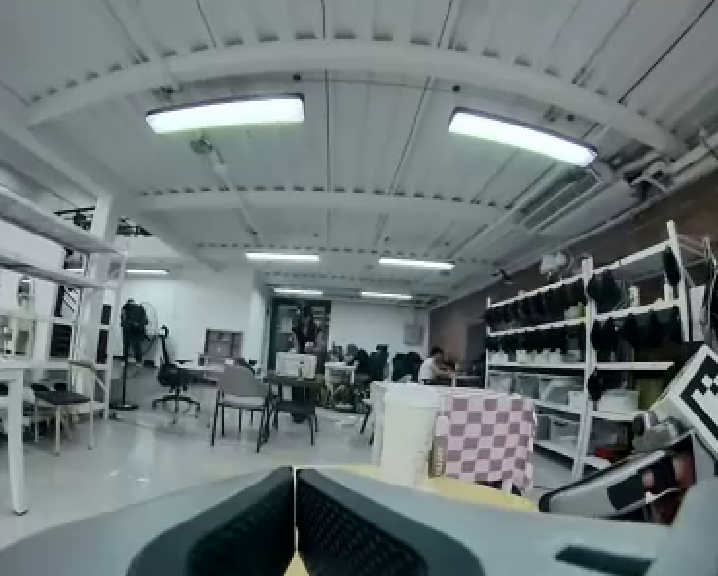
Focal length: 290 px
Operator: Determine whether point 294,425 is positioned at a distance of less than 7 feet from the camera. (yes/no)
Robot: no
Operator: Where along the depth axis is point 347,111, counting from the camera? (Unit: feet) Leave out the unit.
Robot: 8
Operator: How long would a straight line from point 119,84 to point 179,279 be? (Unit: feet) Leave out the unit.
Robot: 12
